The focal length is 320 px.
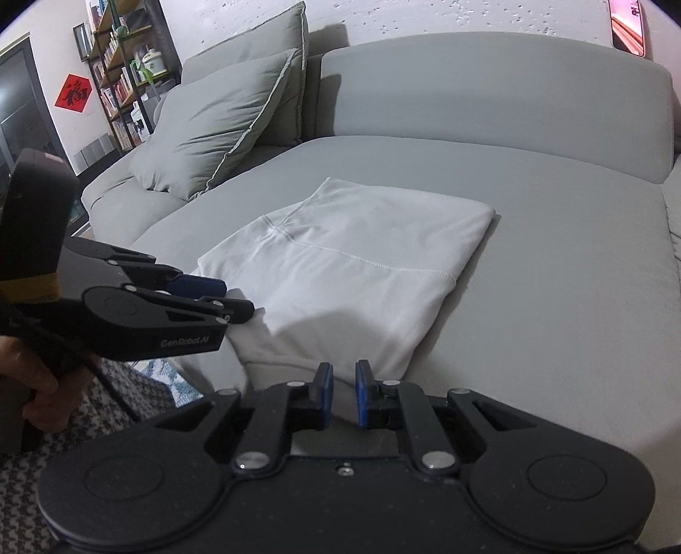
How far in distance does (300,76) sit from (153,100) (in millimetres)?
1311

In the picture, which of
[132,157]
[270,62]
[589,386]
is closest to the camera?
[589,386]

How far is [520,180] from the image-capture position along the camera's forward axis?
0.380 metres

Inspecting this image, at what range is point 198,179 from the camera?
2.104 ft

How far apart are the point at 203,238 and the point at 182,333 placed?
33.9 centimetres

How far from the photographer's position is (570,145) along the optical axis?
41.2 centimetres

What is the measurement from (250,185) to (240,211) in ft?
0.383

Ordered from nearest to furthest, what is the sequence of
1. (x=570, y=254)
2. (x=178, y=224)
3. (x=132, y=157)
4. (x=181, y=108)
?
(x=570, y=254)
(x=178, y=224)
(x=181, y=108)
(x=132, y=157)

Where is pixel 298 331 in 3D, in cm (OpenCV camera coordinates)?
(-3.2, 2.4, 20.6)

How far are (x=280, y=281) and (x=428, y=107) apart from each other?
1.781 feet

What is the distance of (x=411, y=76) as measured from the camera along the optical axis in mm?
569

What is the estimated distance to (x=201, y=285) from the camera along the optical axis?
0.727ft

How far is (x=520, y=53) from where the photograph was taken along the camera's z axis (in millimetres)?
400

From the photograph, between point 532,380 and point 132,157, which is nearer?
point 532,380

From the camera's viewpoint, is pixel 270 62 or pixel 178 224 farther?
pixel 270 62

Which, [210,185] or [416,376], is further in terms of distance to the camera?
[210,185]

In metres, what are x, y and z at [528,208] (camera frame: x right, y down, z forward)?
(0.216, -0.103, 0.323)

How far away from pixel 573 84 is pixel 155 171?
3.386ft

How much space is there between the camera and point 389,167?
18.76 inches

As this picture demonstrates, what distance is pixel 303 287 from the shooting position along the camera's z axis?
25.5 cm

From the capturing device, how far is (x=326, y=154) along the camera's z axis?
59.8cm

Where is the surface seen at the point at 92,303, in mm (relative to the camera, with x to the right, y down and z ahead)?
(-102, 3, 96)

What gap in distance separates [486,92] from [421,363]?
570mm
